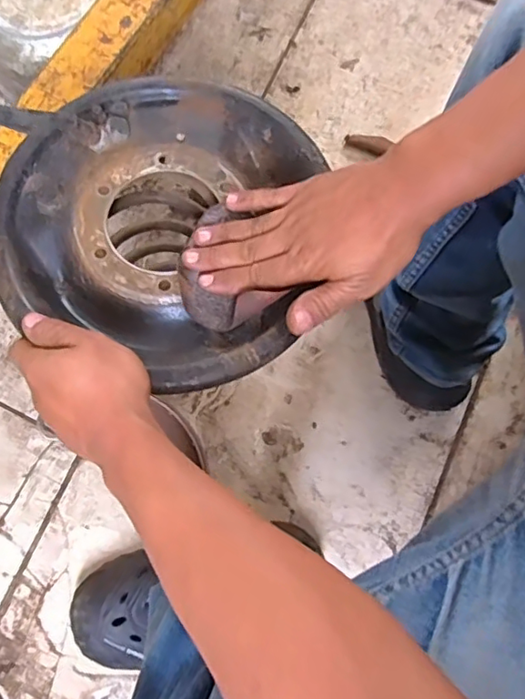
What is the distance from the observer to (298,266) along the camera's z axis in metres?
0.40

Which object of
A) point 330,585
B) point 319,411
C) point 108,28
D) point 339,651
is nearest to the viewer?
point 339,651

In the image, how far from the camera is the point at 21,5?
0.66 metres

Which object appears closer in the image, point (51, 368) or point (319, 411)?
point (51, 368)

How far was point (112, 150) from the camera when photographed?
0.45m

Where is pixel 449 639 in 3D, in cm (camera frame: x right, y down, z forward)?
(9.3, 14.7, 32.0)

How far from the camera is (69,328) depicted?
374 millimetres

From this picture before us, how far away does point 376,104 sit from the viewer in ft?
2.62

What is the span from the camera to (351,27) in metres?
0.82

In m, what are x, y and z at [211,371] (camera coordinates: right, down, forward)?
(-0.037, 0.014, 0.398)

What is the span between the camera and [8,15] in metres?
0.65

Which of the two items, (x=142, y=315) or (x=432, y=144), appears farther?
(x=142, y=315)

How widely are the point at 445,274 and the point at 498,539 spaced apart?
0.27 meters

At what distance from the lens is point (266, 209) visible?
42.8 centimetres

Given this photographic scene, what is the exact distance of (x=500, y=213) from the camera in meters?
0.48

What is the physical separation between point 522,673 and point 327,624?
12.9 cm

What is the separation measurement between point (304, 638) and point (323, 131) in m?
0.70

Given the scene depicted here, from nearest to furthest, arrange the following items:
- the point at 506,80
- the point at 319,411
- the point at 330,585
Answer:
the point at 330,585, the point at 506,80, the point at 319,411

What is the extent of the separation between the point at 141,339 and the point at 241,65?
56.3 centimetres

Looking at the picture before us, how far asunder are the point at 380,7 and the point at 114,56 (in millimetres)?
438

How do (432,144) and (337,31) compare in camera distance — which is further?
(337,31)

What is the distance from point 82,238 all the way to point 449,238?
1.053ft

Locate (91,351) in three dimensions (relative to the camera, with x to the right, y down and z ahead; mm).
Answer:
(-111, 1, 359)
